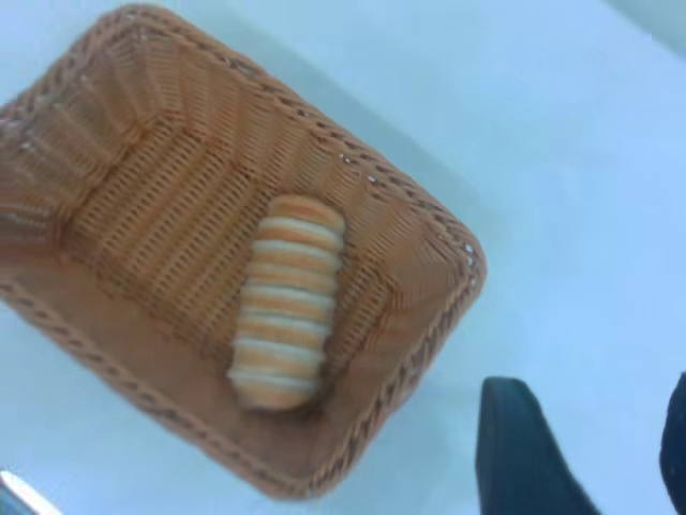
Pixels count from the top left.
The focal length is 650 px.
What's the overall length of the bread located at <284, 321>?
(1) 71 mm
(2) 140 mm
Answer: 2
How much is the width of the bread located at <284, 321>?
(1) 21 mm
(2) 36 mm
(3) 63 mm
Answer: 3
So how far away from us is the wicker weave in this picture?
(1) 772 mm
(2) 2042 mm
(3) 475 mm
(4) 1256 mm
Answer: 3
